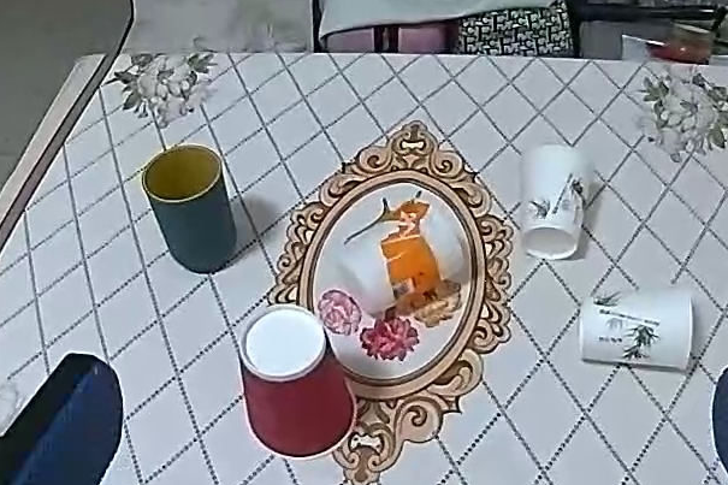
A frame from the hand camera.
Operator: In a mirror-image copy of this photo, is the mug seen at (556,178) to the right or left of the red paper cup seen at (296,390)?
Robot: Left
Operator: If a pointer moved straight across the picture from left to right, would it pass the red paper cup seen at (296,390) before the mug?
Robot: Yes
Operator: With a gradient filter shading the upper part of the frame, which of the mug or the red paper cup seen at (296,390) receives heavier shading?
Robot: The mug
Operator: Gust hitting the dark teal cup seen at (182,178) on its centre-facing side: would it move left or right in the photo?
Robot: Left
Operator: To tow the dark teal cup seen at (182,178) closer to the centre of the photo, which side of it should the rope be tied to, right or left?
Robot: Right
